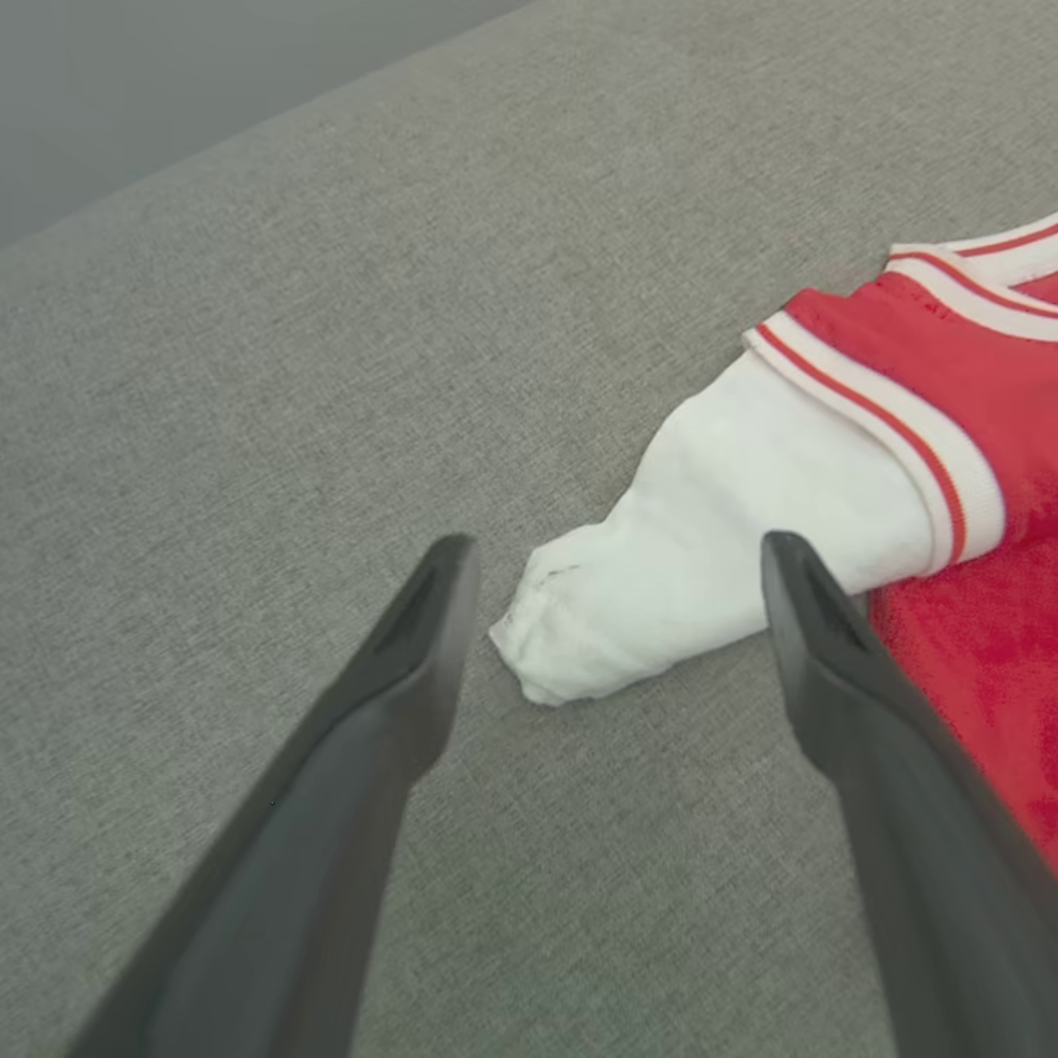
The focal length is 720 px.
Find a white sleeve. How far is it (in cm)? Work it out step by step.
Pixel: (637, 592)
Endpoints: (518, 585), (879, 444)
Size in the image = √((879 - 518)² + (585 - 444)²) = 388 px
True size ≈ 9.8 cm
Distance = focal length × true size / size in the image = 720 × 9.8 / 388 = 18.2 cm
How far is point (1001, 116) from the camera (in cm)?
27.5
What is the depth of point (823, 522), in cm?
17.4
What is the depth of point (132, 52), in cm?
40.0
